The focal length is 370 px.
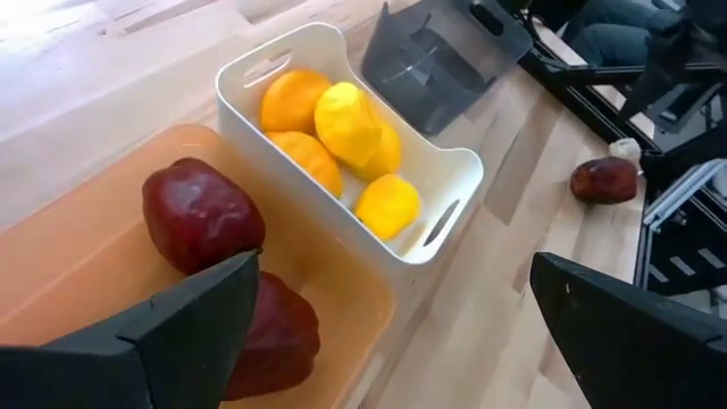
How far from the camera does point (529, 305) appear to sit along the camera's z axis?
1.237 feet

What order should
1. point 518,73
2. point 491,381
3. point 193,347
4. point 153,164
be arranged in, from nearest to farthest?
point 193,347 < point 153,164 < point 491,381 < point 518,73

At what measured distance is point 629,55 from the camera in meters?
1.36

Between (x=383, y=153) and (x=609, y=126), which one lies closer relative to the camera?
(x=383, y=153)

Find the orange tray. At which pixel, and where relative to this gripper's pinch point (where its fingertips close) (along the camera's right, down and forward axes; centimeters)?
(68, 273), offset (-20.1, 2.3, 12.4)

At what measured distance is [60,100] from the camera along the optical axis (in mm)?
279

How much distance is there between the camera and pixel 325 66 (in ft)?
1.09

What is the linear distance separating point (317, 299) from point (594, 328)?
9.04 inches

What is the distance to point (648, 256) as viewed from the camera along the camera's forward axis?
500mm

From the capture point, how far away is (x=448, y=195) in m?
0.33

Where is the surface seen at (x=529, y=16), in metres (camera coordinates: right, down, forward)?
(0.255, -0.298, 0.567)

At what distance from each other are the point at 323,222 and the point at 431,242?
0.267ft

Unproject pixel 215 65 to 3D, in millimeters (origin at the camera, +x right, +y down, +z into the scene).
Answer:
(-145, -137, 351)

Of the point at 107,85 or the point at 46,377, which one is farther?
the point at 107,85

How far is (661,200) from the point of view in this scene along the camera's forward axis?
0.55 m

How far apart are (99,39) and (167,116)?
0.09 metres

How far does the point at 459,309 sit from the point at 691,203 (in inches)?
20.55

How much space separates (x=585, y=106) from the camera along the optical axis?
1.915 ft
